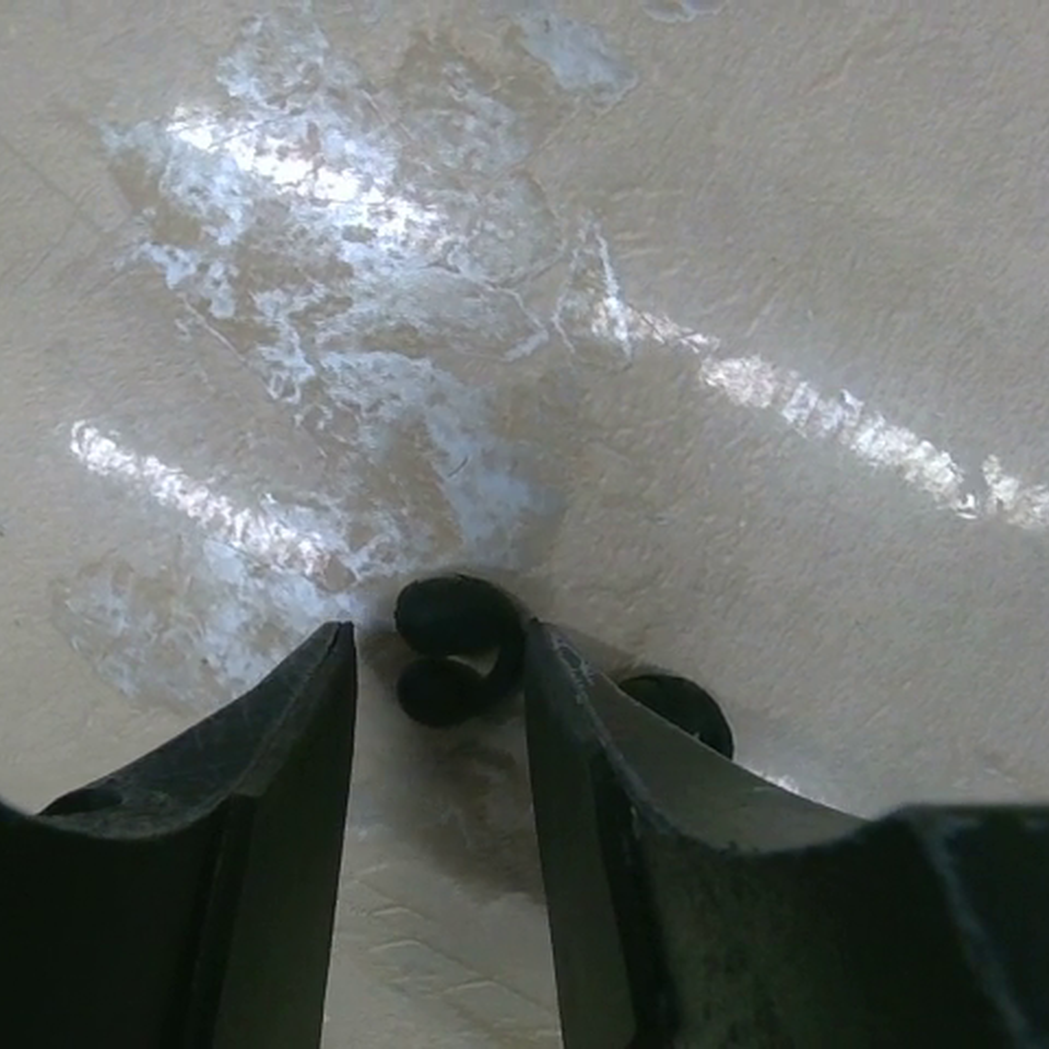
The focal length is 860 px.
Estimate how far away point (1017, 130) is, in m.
0.13
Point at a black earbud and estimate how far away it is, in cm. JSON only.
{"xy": [451, 617], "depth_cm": 14.6}
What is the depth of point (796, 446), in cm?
14.0
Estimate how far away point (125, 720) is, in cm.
16.9
